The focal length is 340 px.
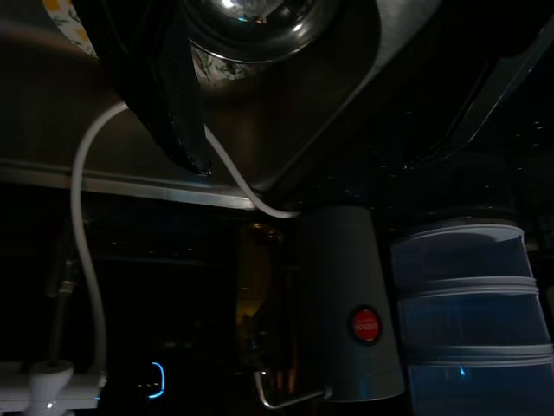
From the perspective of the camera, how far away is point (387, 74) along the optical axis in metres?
0.279

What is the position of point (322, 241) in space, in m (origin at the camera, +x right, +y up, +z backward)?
(0.064, -0.035, -0.463)

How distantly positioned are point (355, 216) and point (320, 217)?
0.156 feet

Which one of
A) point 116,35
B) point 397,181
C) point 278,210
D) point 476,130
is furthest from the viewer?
point 278,210

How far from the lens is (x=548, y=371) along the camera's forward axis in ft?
1.681

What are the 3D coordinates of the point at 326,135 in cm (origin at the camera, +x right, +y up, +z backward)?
(5.6, 8.5, -36.6)

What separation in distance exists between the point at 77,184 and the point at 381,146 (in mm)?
368

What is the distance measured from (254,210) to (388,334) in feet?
0.843

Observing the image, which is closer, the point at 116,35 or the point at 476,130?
the point at 116,35

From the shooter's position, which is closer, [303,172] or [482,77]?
[482,77]

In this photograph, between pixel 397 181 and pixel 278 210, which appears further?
pixel 278 210

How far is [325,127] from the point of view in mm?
365

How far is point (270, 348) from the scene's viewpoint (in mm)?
522

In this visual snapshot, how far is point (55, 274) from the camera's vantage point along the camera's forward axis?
1.369 feet

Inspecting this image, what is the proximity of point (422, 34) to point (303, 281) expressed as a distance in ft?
1.061

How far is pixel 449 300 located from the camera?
553 mm

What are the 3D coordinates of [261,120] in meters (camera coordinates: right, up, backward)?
(-0.018, 0.137, -0.497)

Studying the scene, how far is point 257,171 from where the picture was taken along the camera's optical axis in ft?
1.608

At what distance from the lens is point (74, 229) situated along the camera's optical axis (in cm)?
42.8

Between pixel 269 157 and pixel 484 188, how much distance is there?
0.288 m

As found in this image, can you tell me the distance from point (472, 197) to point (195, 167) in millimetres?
478

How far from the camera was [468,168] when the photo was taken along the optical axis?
15.37 inches

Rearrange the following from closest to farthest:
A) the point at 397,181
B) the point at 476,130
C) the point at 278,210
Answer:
the point at 476,130
the point at 397,181
the point at 278,210
